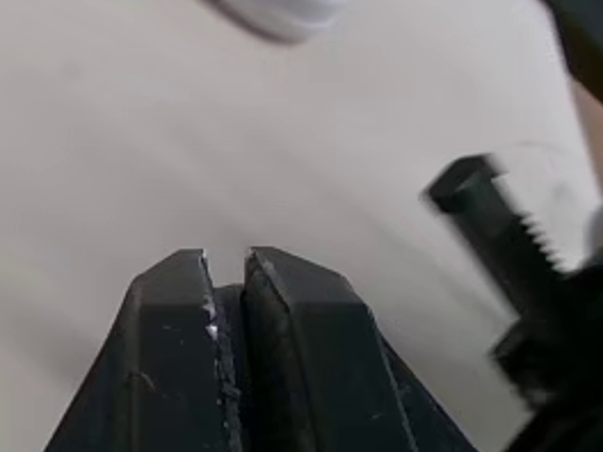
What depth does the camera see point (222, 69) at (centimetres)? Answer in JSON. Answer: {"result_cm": 29.9}
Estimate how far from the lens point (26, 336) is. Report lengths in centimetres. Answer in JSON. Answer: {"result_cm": 17.4}
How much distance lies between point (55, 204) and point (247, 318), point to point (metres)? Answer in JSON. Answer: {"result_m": 0.127}
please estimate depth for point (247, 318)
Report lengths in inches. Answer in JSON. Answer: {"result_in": 3.4}
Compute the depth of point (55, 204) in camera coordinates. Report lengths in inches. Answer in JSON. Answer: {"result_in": 8.0}
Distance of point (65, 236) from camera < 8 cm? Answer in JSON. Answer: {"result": false}
